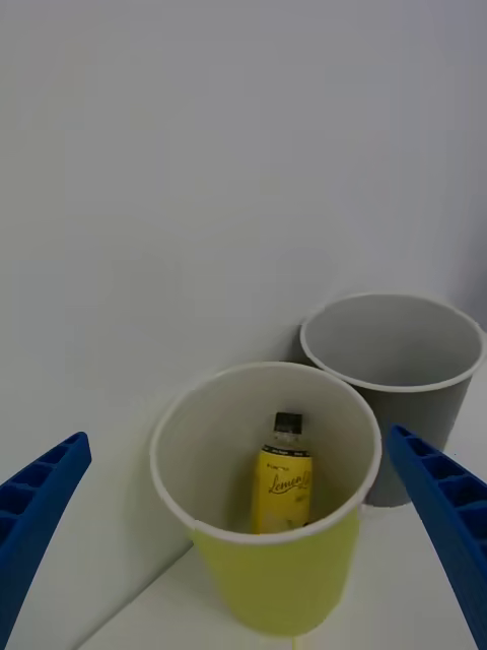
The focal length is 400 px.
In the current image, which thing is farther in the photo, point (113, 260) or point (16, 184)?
point (113, 260)

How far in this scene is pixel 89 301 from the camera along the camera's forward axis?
1.037 ft

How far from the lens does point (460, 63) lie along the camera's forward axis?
1.846 ft

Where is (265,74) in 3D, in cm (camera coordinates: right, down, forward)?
(2.2, -23.5, 36.7)

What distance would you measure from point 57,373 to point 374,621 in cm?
41.5

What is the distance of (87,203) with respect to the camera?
0.294m

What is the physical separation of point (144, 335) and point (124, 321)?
2.6 cm

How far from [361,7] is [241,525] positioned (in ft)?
2.020

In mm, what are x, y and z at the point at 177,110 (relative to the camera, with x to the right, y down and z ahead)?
(-53, -175, 320)

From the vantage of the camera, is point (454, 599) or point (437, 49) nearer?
point (454, 599)

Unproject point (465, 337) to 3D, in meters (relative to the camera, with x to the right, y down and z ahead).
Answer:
(0.267, 0.013, 0.475)

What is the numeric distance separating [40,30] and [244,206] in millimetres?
207

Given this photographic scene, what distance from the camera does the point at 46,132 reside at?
0.865 ft

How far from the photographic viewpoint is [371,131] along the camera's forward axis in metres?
0.491

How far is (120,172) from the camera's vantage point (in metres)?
0.304

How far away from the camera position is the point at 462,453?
584mm

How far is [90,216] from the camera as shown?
0.298 metres

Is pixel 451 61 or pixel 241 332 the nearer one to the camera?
pixel 241 332

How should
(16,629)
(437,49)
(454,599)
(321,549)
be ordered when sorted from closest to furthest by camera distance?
1. (321,549)
2. (16,629)
3. (454,599)
4. (437,49)

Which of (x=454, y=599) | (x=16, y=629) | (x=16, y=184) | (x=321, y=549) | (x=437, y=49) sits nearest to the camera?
(x=16, y=184)

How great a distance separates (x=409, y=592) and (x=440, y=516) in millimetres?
446

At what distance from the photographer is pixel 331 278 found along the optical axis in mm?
532

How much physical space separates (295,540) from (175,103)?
346 millimetres
